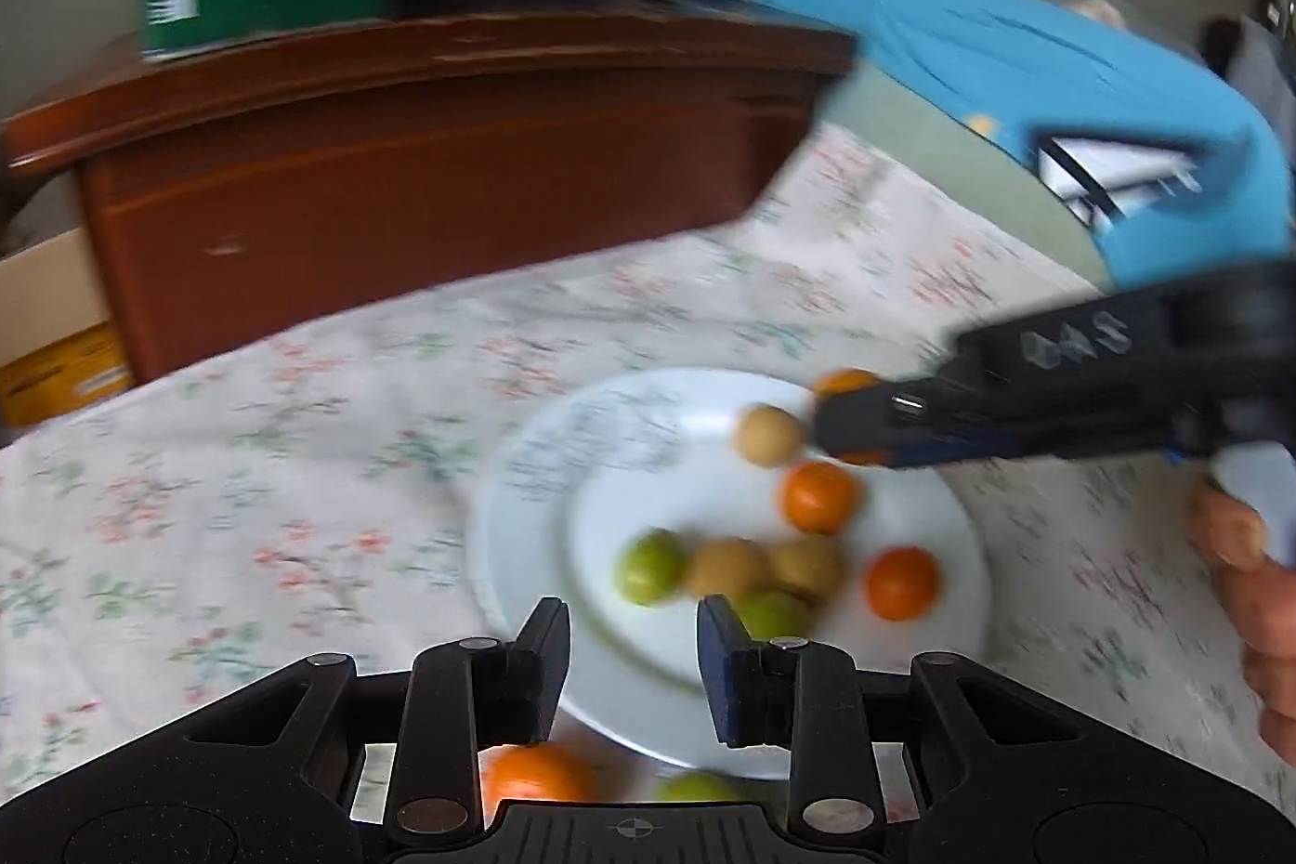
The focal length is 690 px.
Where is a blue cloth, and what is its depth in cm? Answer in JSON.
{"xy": [1025, 71], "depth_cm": 30.5}
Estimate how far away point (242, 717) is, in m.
0.08
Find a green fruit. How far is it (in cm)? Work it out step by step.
Position in the image: (648, 574)
Endpoints: (634, 602), (669, 531)
Size in the image = √((669 − 634)² + (602 − 531)²) = 79 px
Actual size ≈ 2.8 cm
Depth = focal length × actual size / size in the image = 690 × 2.8 / 79 = 24.5 cm
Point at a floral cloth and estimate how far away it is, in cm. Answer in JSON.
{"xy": [266, 507], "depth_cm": 26.2}
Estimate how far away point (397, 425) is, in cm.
30.7
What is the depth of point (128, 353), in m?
0.29
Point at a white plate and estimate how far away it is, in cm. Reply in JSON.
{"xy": [627, 456], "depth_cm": 30.1}
